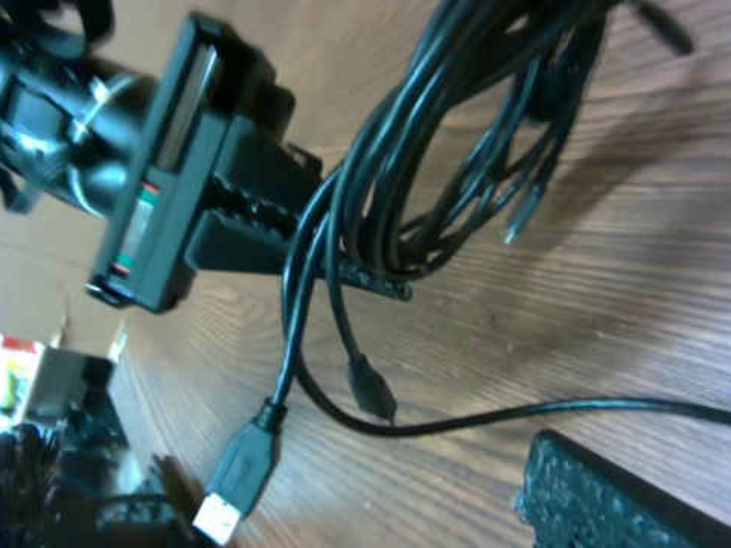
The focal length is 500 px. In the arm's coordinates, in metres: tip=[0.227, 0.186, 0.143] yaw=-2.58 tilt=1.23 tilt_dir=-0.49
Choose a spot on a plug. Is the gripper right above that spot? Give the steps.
Plug: at (250, 457)
Going straight down, the gripper lands at: (656, 503)
Offset right in the picture ≈ -0.062 m
Offset up in the picture ≈ 0.011 m
Picture right, in the arm's axes = (cos(yaw), sin(yaw)) = (cos(-2.58), sin(-2.58)) = (-0.846, -0.533)
Picture up, in the arm's axes = (-sin(yaw), cos(yaw)) = (0.533, -0.846)
Move = offset right · picture right + offset up · picture up = -0.062 · (-0.846, -0.533) + 0.011 · (0.533, -0.846) = (0.058, 0.024) m
Goal = tip + move = (0.227, 0.186) + (0.058, 0.024) = (0.285, 0.210) m
Length of the move = √(0.058² + 0.024²) = 0.063 m
Lined up (within 0.02 m)? 0.063 ≥ 0.02, so no
